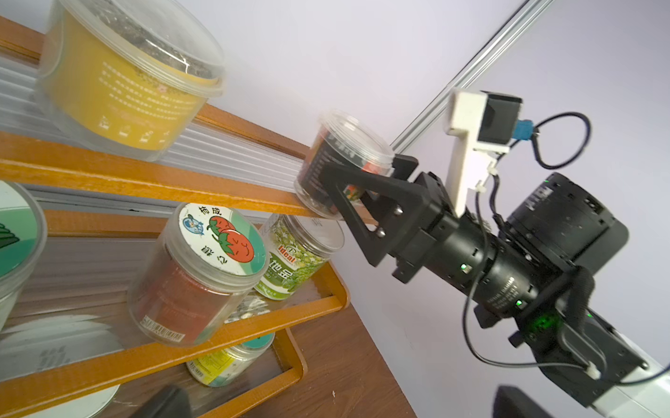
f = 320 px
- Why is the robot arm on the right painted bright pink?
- It isn't pink; the robot arm is mostly black with some white parts.
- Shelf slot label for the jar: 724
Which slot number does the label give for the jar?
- Slot 724
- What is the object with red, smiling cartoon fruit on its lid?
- A plastic jar
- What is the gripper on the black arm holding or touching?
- It is gripping a clear-lidded plastic jar with a dark label at the end of the upper shelf.
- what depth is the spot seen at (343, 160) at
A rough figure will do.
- 241 millimeters
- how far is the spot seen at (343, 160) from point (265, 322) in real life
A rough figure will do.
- 197 millimeters
